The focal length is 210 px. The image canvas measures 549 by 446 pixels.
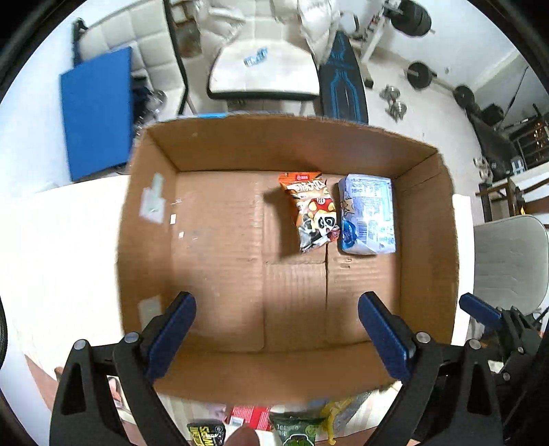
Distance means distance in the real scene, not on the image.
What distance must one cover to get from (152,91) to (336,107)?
95.8 cm

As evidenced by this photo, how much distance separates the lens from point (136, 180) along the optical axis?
0.570ft

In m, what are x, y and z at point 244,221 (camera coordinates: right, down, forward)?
(-0.041, -0.013, 0.281)

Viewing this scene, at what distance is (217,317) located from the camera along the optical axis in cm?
26.4

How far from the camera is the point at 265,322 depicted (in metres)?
0.268

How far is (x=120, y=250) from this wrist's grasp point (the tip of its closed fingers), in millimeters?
142

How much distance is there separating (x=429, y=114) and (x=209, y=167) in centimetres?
199.9

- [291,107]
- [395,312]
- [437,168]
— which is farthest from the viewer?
[291,107]

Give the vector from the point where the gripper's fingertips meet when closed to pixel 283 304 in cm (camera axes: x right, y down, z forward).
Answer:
(1.2, 6.4, 14.3)

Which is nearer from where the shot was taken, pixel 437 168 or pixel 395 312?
pixel 437 168

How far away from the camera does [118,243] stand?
150 mm

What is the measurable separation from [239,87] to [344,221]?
2.300ft

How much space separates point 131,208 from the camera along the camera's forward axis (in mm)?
170

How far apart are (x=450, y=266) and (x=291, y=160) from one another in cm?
24.2

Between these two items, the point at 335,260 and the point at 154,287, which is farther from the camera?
the point at 335,260

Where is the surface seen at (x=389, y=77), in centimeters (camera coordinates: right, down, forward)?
(99.5, -134.3, 126.2)

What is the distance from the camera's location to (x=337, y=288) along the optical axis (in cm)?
28.2

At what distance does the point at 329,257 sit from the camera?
28.5 centimetres

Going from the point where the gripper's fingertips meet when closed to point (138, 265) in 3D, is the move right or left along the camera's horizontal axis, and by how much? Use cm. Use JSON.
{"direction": "left", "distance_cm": 13.9}

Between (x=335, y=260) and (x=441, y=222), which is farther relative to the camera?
(x=335, y=260)

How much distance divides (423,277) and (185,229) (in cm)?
33.3

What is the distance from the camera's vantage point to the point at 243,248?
0.911ft

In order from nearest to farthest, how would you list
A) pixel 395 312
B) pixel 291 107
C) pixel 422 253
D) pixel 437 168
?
pixel 437 168
pixel 422 253
pixel 395 312
pixel 291 107

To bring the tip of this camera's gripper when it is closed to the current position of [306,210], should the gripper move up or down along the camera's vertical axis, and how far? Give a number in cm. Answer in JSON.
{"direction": "up", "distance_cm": 6.0}

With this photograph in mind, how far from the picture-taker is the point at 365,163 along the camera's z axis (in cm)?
25.9

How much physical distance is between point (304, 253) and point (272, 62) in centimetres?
84.7

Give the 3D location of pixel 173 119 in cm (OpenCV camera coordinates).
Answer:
(-10.2, -11.3, 17.3)
